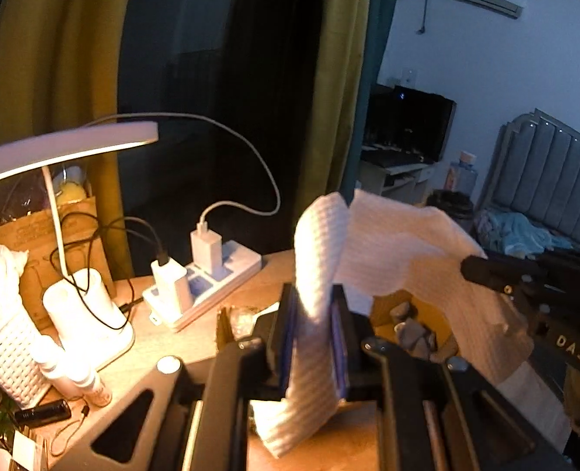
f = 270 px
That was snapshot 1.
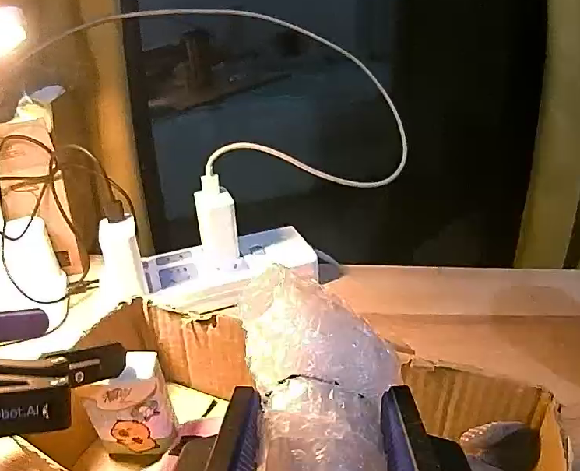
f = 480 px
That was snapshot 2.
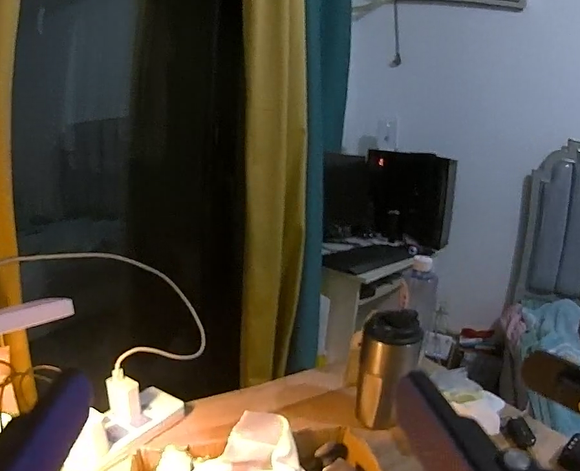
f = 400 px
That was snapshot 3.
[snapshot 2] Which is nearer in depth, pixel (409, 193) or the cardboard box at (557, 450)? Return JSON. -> {"answer": "cardboard box at (557, 450)"}
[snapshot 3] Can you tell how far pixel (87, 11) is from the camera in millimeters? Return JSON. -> {"answer_mm": 812}
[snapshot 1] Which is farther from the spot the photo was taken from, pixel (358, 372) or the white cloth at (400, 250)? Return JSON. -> {"answer": "white cloth at (400, 250)"}
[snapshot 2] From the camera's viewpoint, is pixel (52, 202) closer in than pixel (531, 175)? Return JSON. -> {"answer": true}
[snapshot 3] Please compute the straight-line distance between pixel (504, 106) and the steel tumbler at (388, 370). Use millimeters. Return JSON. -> {"answer_mm": 1879}
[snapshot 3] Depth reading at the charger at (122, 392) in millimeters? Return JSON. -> {"answer_mm": 455}
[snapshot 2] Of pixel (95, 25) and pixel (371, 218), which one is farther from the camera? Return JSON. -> {"answer": "pixel (371, 218)"}
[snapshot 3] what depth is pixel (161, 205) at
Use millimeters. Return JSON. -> {"answer_mm": 1077}
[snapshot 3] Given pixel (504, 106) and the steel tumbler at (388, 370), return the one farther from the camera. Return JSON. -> {"answer": "pixel (504, 106)"}
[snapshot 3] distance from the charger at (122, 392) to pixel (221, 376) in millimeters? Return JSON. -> {"answer_mm": 738}
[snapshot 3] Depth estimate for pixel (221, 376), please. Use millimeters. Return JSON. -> {"answer_mm": 1156}
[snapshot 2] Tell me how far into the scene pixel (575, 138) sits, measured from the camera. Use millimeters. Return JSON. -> {"answer_mm": 691}
